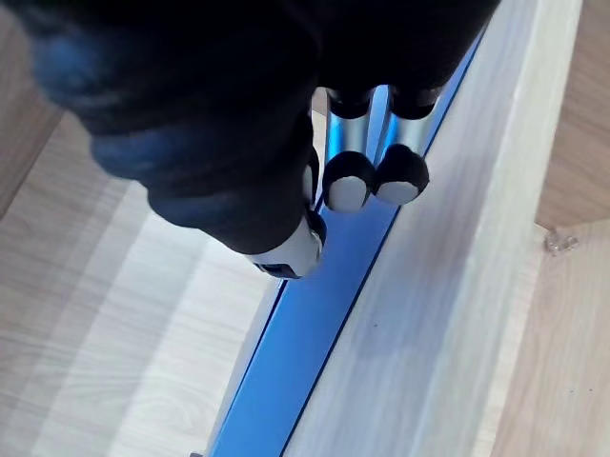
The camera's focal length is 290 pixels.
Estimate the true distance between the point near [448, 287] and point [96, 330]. 0.436 meters.
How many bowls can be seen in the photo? There are no bowls in the photo.
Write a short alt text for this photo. Black robotic fingers over a blue strip and pale wood
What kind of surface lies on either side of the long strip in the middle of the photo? pale wood-grain surfaces
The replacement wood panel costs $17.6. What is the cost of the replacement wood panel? $17.6
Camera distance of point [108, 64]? 0.039 meters.
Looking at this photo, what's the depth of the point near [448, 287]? 0.097 meters.
